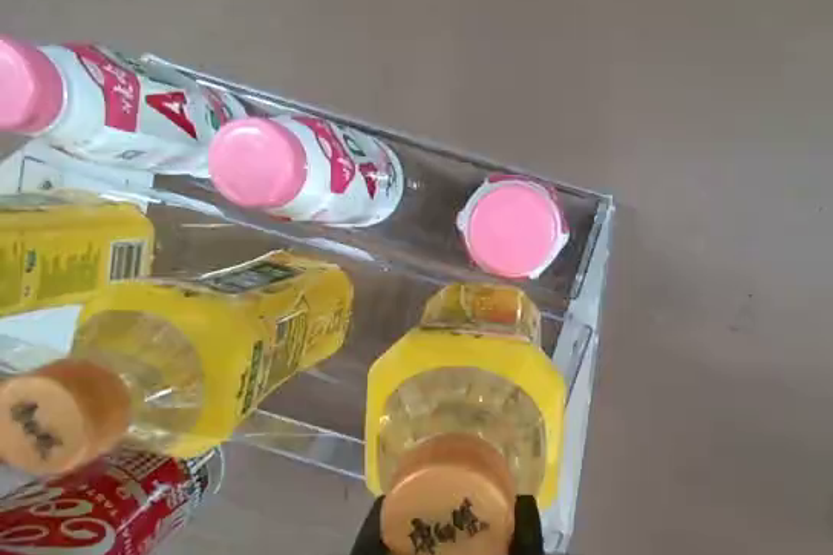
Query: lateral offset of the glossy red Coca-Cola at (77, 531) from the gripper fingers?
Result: left: 0.135 meters
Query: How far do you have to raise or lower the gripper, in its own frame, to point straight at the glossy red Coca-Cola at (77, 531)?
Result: down: 0.027 meters
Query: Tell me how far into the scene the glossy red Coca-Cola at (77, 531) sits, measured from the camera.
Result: 0.204 meters
